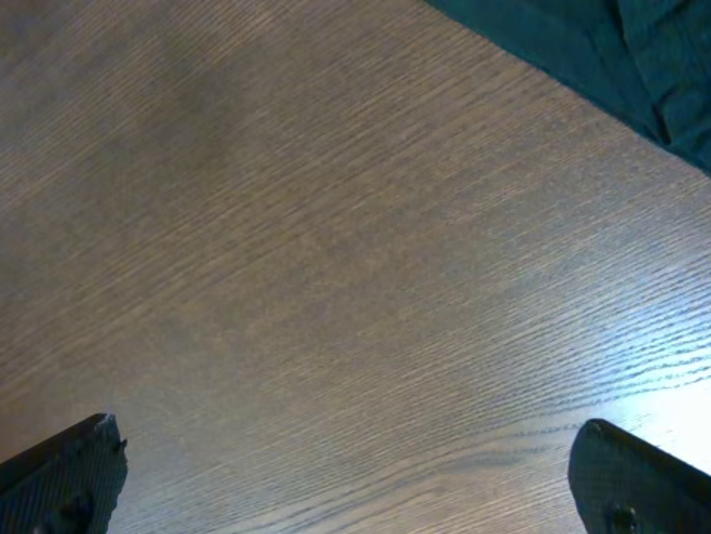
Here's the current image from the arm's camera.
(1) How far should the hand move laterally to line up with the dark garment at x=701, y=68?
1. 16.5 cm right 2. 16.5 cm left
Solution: 1
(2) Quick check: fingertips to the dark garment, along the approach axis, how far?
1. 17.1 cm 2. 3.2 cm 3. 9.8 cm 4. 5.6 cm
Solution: 1
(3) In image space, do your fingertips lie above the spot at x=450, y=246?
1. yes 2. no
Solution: 2
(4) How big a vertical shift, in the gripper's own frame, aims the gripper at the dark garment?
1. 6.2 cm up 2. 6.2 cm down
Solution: 1
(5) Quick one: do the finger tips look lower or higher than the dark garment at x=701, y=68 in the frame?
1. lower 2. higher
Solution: 1
